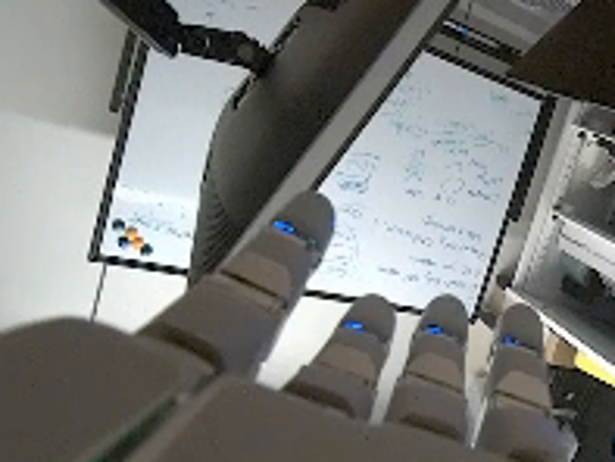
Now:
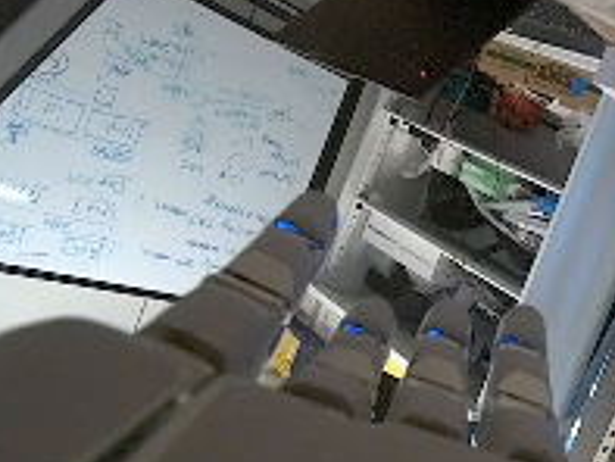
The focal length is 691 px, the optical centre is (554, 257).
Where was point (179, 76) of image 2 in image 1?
[401, 114]
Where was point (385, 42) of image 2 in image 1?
[607, 69]
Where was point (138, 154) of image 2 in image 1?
[373, 184]
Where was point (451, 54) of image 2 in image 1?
out of view
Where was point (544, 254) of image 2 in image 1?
out of view
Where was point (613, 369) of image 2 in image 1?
out of view
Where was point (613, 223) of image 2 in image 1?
out of view
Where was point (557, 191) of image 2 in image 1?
out of view
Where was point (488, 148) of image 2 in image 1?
out of view
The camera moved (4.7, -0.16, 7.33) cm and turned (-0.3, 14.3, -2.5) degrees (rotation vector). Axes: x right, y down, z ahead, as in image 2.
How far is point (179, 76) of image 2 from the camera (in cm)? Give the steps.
Match in image 1: (401, 114)
Lens distortion: small, but non-square pixels can throw off triangulation
Depth by eye ≈ 176.7 cm
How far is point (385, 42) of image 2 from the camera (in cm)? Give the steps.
Match in image 1: (607, 69)
Lens distortion: small, but non-square pixels can throw off triangulation
Depth by eye ≈ 72.7 cm
